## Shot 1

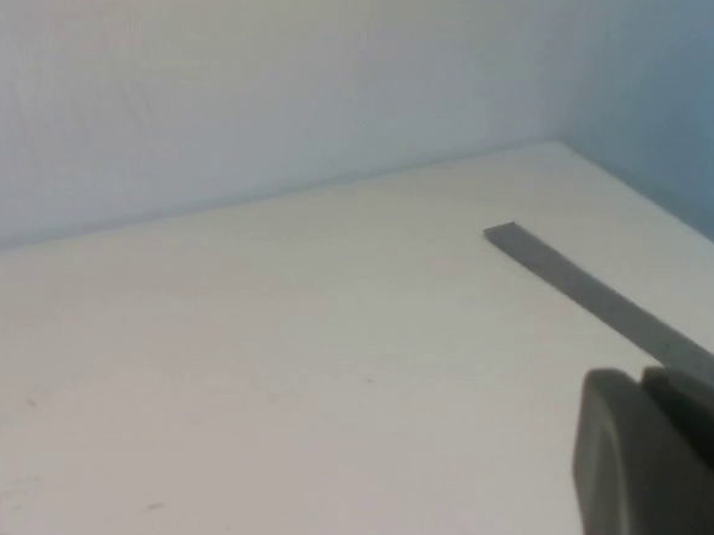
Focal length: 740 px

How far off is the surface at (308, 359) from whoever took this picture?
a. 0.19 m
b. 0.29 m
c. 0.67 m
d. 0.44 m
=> d
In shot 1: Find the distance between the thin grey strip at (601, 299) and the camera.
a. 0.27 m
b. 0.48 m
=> b
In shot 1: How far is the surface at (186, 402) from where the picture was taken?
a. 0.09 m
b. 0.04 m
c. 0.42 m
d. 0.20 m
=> c
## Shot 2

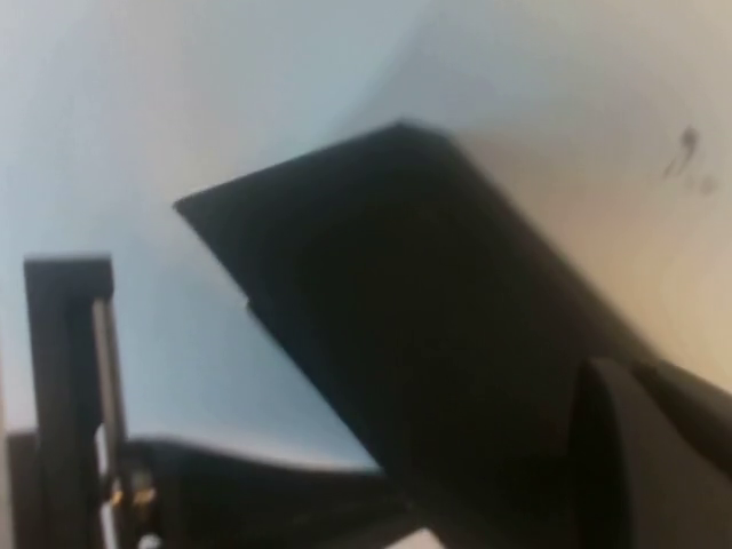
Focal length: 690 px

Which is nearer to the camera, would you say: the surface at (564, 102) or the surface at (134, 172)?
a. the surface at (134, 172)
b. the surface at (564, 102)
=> b
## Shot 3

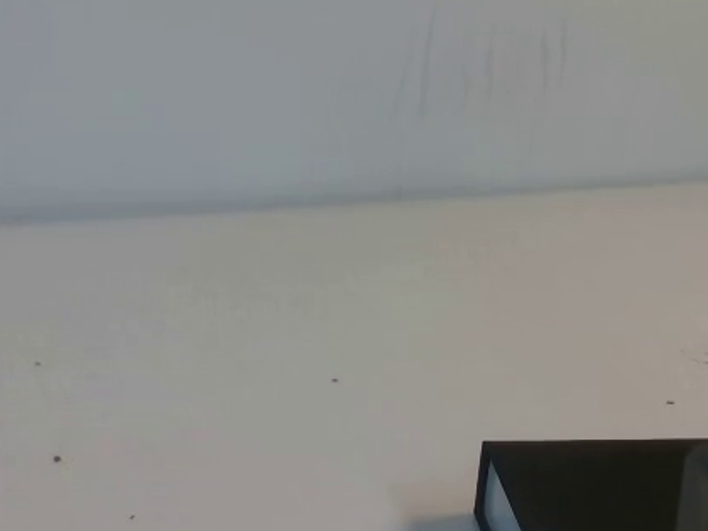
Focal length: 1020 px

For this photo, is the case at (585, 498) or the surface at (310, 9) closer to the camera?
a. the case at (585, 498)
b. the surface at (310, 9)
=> a
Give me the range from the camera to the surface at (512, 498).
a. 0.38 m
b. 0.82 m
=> a
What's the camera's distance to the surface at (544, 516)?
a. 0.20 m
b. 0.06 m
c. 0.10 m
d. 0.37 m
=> d
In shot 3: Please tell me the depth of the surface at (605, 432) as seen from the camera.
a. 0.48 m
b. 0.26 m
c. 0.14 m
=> a
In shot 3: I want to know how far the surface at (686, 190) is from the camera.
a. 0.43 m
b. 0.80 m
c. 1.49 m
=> b
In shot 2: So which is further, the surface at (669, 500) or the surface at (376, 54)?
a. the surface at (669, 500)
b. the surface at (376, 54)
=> b
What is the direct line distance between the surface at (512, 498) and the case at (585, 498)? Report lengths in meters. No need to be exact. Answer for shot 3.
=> 0.03 m
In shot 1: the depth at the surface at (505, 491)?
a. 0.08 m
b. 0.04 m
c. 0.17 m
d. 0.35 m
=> d
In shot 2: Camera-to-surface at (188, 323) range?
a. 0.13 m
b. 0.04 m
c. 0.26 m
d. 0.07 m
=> c
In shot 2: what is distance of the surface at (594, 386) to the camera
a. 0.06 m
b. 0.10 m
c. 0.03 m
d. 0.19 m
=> b
